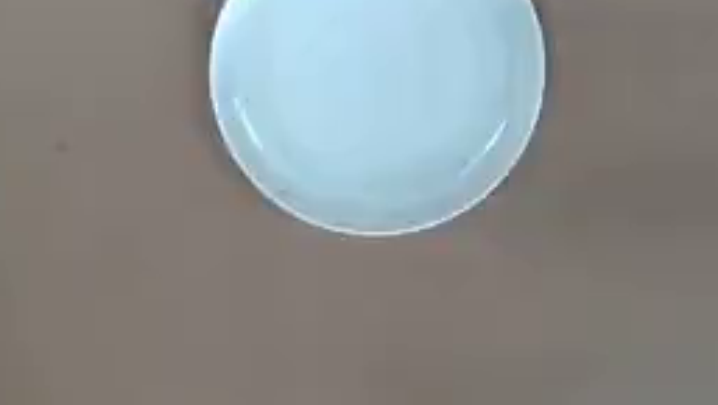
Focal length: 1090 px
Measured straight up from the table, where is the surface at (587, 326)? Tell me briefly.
It's 0.0 cm up.
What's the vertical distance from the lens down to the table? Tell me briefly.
It's 61.0 cm up.
